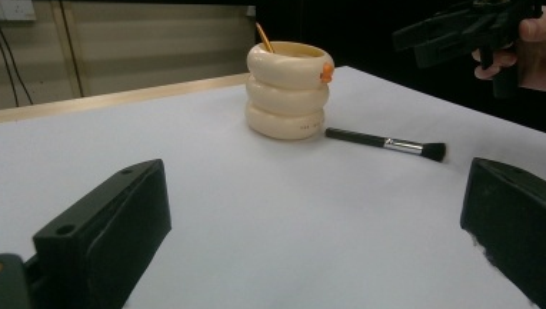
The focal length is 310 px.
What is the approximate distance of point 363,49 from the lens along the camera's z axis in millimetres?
1201

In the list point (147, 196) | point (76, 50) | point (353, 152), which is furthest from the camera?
point (76, 50)

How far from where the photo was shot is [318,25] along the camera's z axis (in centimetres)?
140.0

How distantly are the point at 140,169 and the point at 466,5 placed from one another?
411 millimetres

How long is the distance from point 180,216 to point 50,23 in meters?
1.345

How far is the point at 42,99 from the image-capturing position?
1282 mm

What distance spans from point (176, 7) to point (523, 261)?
1694mm

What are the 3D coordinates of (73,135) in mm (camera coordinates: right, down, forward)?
(-214, -21, 338)

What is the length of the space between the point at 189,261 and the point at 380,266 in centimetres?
13.7

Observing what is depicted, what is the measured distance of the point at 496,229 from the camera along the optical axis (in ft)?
0.269

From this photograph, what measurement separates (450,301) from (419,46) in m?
0.223

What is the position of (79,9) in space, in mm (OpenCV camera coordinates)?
(-772, -580, 1246)

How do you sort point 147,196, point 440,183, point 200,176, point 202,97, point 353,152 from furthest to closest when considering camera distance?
point 202,97 → point 353,152 → point 440,183 → point 200,176 → point 147,196

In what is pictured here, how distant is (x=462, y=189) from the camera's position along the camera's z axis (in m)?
0.321

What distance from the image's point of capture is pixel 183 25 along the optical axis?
1567mm

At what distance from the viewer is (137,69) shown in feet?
4.943

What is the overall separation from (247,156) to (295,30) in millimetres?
1326

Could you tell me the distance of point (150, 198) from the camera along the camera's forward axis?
0.076 metres

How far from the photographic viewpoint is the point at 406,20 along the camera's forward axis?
1011 millimetres

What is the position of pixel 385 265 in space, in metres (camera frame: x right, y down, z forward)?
(0.083, 0.082, 0.226)

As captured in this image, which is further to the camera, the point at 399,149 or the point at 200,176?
the point at 399,149

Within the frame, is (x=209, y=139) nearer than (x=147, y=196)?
No
